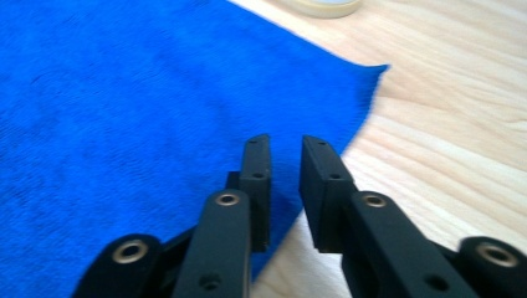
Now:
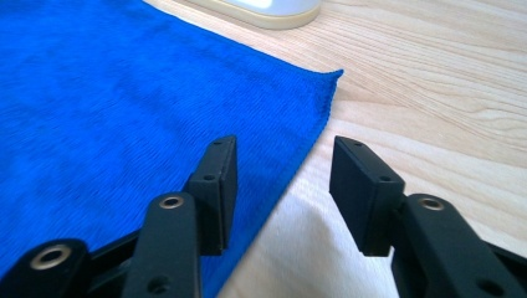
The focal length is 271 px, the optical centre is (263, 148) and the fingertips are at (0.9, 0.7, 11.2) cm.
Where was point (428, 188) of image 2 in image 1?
[462, 191]
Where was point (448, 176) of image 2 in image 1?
[482, 182]
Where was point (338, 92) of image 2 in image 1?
[379, 88]
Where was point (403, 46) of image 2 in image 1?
[443, 48]
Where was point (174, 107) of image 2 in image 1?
[217, 85]
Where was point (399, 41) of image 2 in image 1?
[440, 43]
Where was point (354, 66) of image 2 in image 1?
[395, 63]
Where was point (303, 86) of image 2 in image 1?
[344, 78]
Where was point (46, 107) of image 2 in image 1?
[87, 71]
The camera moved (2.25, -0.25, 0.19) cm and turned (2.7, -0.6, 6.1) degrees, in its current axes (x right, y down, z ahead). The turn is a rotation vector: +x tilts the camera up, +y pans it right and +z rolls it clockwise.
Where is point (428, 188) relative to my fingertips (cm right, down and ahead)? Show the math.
In image 1: (462, 191)
Lens distortion: small
Without the rotation = (462, 191) rotated by (-2.7, 0.6, -6.1) degrees = (472, 183)
Parallax in x = 472 - 428 = 44 px
Pixels from centre = 472 - 263 = 209 px
Depth = (focal length * move right - pixels from centre * move ahead) / parallax = (271 * 2.25 - 209 * 0.19) / 44 = (609.75 - 39.71) / 44 = 570.04 / 44 = 13.0 cm
Right of the camera = (x - centre x) * depth / focal length = (428 - 263) * 13.0 / 271 = 7.9 cm
Down from the camera = (y - centre y) * depth / focal length = (188 - 148) * 13.0 / 271 = 1.9 cm
Offset = (right, down, depth) - fingertips = (7.9, 1.9, 13.0) - (0.9, 0.7, 11.2) = (7.0, 1.2, 1.8) cm
Between the fingers? no
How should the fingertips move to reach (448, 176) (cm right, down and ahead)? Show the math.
In image 1: (482, 182)
Lens distortion: small
Without the rotation = (482, 182) rotated by (-2.7, 0.6, -6.1) degrees = (491, 171)
Parallax in x = 491 - 448 = 43 px
Pixels from centre = 491 - 263 = 228 px
Depth = (focal length * move right - pixels from centre * move ahead) / parallax = (271 * 2.25 - 228 * 0.19) / 43 = (609.75 - 43.32) / 43 = 566.43 / 43 = 13.2 cm
Right of the camera = (x - centre x) * depth / focal length = (448 - 263) * 13.2 / 271 = 9.0 cm
Down from the camera = (y - centre y) * depth / focal length = (176 - 148) * 13.2 / 271 = 1.4 cm
Offset = (right, down, depth) - fingertips = (9.0, 1.4, 13.2) - (0.9, 0.7, 11.2) = (8.1, 0.7, 2.0) cm
Between the fingers? no
